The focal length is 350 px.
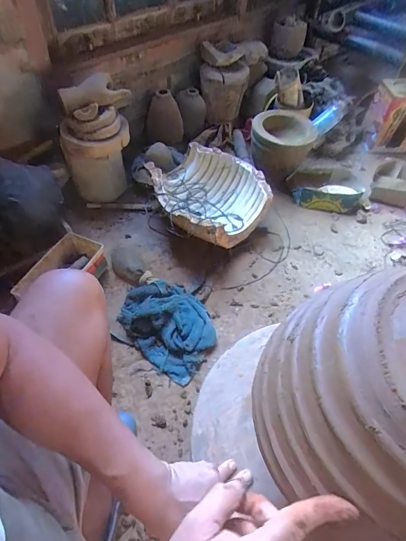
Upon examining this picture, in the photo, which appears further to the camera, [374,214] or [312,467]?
[374,214]

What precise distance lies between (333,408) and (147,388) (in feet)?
2.02

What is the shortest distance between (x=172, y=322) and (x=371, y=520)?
0.63 m

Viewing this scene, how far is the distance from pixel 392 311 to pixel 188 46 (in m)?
1.38

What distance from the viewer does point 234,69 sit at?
128.4cm

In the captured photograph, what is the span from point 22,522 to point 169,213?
0.76 metres

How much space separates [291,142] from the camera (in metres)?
1.13

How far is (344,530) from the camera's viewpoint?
0.28 metres

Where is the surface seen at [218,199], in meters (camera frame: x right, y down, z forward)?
(0.051, -0.232, 1.143)

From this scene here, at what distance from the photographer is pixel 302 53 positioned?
4.746ft

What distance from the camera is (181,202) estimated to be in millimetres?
1038

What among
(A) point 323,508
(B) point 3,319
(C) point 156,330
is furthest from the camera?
(C) point 156,330

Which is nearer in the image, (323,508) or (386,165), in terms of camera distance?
(323,508)

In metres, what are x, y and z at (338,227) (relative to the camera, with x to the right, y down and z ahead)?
(0.445, -0.140, 1.161)

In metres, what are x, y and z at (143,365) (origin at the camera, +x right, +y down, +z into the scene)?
(-0.146, 0.234, 0.837)

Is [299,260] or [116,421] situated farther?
[299,260]

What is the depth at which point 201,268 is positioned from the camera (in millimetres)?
1022

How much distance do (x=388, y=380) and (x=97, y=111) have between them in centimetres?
97.7

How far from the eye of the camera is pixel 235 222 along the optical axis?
1.07 metres

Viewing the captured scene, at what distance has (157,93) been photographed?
3.965 ft

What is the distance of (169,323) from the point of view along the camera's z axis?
2.819 feet

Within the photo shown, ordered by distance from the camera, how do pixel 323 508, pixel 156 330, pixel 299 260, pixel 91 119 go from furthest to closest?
pixel 299 260, pixel 91 119, pixel 156 330, pixel 323 508

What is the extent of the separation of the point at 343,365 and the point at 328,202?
1.01 meters
